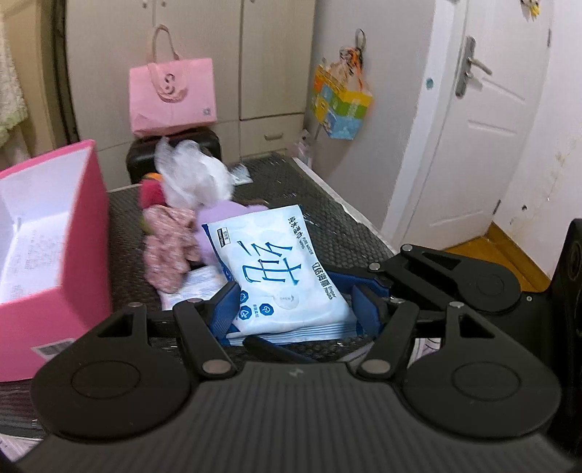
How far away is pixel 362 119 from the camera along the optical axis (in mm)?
923

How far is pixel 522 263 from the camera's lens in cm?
121.9

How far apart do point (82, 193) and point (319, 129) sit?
3.794ft

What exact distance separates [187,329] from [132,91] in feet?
3.202

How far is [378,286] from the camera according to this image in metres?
0.164

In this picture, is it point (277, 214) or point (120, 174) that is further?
point (120, 174)

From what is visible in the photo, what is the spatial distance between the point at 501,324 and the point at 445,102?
0.855 metres

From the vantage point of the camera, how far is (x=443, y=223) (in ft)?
3.763

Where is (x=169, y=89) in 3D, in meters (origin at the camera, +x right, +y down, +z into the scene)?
(-0.435, -0.476, 0.794)

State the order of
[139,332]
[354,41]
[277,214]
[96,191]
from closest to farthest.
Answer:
[139,332], [277,214], [96,191], [354,41]

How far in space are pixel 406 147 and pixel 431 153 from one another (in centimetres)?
13.5

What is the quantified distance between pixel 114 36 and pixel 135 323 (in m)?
1.072

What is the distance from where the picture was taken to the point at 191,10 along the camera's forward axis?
0.720 meters

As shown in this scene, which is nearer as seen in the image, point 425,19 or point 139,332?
point 139,332

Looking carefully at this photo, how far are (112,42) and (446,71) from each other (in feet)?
3.725

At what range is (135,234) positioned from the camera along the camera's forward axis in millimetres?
315

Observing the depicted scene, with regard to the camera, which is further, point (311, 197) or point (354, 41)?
point (354, 41)

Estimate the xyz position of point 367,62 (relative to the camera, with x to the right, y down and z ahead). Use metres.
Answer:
(0.263, -0.582, 0.821)

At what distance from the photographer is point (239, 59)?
0.952 meters

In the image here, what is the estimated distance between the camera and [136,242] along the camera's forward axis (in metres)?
0.304

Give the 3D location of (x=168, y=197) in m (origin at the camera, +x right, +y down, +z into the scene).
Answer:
(-0.135, -0.030, 0.272)

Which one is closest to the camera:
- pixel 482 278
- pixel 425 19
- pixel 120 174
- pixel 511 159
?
pixel 482 278

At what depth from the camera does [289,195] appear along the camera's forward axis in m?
0.413
